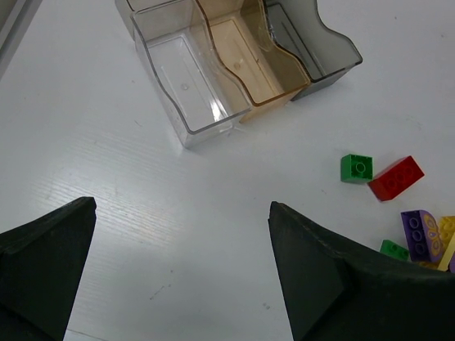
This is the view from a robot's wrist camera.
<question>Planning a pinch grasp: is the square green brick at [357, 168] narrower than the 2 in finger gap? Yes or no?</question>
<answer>Yes</answer>
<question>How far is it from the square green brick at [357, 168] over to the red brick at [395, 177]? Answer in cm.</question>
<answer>Roughly 4.9 cm</answer>
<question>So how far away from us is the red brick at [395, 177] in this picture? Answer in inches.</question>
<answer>Roughly 16.0 in</answer>
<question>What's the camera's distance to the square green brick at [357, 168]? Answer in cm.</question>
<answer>Roughly 41.4 cm</answer>
